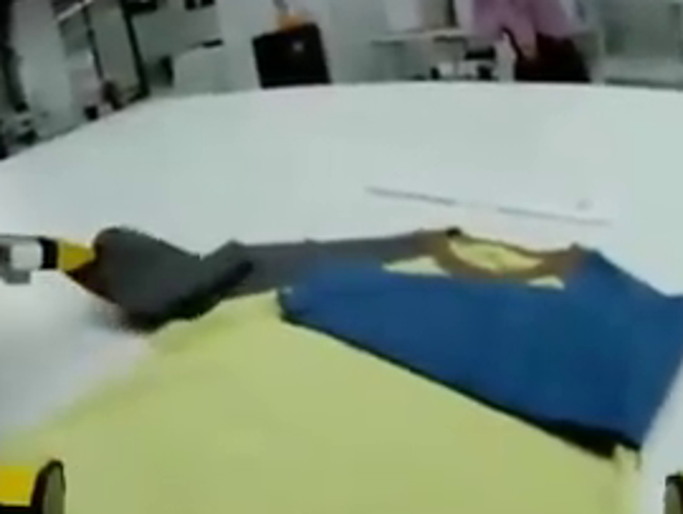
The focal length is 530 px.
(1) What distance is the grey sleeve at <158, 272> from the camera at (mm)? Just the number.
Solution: 467
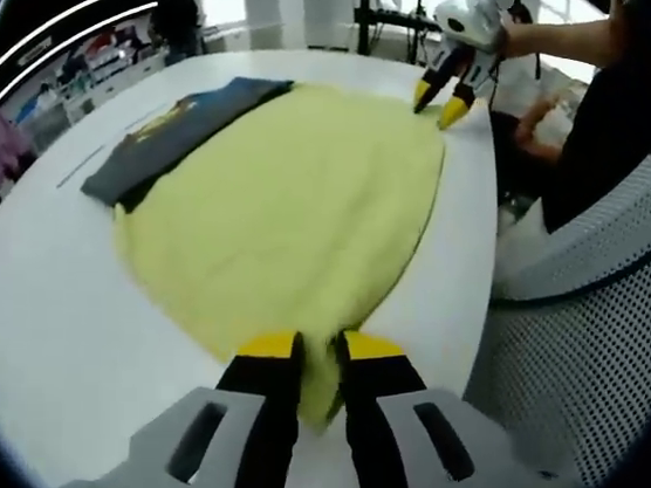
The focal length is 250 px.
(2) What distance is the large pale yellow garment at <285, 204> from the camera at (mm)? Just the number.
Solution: 182
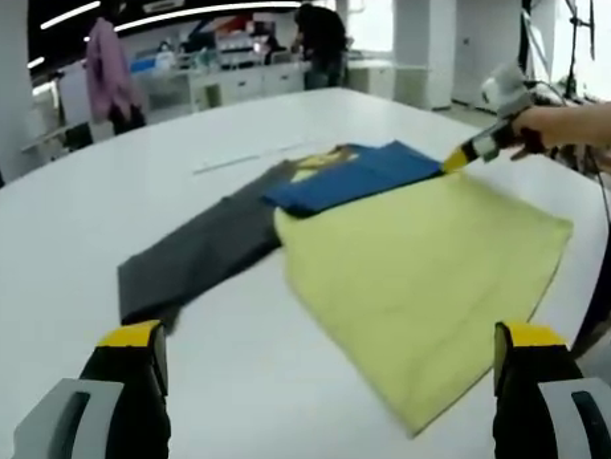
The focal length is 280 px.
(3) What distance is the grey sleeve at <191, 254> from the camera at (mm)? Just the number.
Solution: 301
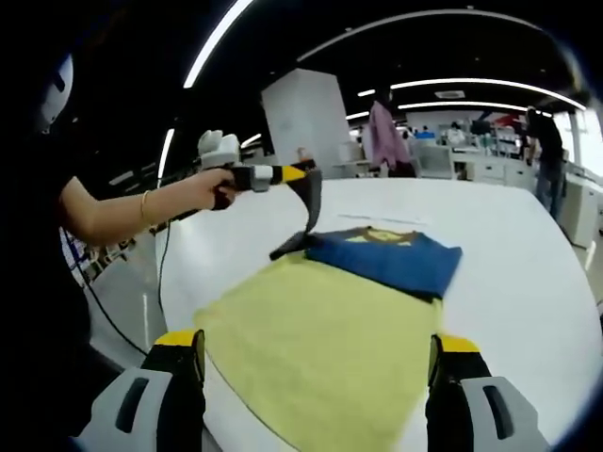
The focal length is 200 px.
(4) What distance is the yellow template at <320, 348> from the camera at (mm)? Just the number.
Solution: 212
